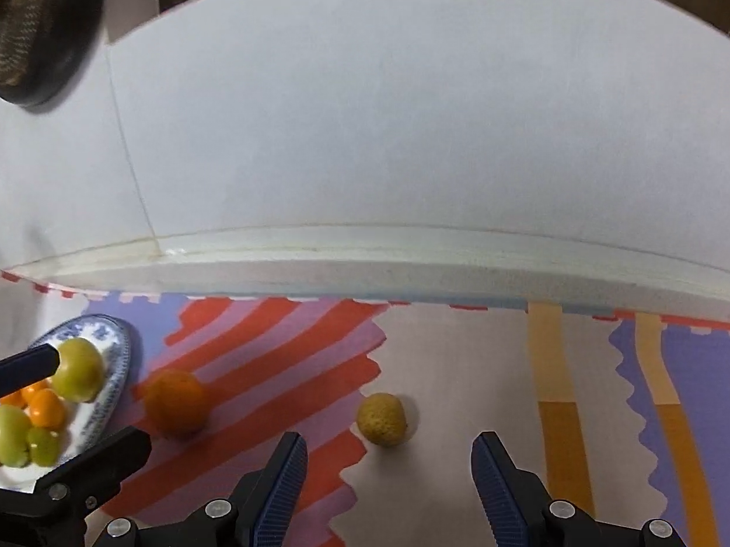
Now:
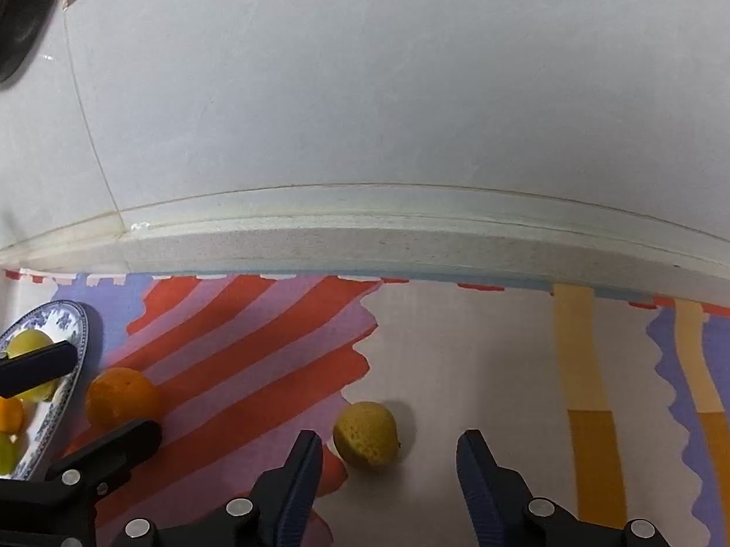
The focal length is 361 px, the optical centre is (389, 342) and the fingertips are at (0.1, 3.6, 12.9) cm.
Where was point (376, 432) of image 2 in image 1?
[390, 413]
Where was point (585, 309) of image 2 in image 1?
[555, 323]
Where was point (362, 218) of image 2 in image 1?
[373, 252]
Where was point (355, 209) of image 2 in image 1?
[367, 244]
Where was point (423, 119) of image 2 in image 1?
[423, 173]
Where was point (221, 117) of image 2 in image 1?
[255, 164]
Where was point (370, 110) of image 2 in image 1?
[381, 165]
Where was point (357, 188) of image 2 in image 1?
[369, 227]
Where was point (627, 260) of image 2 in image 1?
[590, 282]
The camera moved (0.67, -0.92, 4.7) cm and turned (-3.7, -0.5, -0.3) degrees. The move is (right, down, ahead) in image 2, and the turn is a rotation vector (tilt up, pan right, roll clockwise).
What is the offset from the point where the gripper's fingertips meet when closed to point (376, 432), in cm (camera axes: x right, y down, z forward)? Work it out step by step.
In image 1: (390, 413)
Lens distortion: small
Without the rotation = (390, 413) rotated by (3.7, 0.5, 0.3) degrees = (393, 389)
Shift in y = 389 - 432 = -43 px
Pixels from centre = 389 - 342 = 47 px
Depth = (focal length * move down - pixels from centre * move ahead) / shift = (361 * (-0.92) - 47 * 4.7) / (-43) = (-332.12 - 220.9) / (-43) = -553.02 / (-43) = 12.9 cm
Right of the camera = (x - centre x) * depth / focal length = (376 - 389) * 12.9 / 361 = -0.5 cm
Down from the camera = (y - centre y) * depth / focal length = (432 - 342) * 12.9 / 361 = 3.2 cm
From the fingertips = (right, down, depth) - fingertips = (-0.5, 3.2, 12.9) - (0.1, 3.6, 12.9) = (-0.6, -0.4, 0.0) cm
If I closed now, would that point be between the fingertips? yes
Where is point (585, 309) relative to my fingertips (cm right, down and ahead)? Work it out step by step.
In image 1: (555, 323)
Lens distortion: too large to triangulate
Estimated depth ~ 18.1 cm
Right of the camera ~ 11.1 cm
Down from the camera ~ -1.9 cm
From the fingertips = (right, down, depth) - fingertips = (11.1, -1.9, 18.1) - (0.1, 3.6, 12.9) = (11.0, -5.5, 5.2) cm
If I closed now, would that point be between the fingertips? no
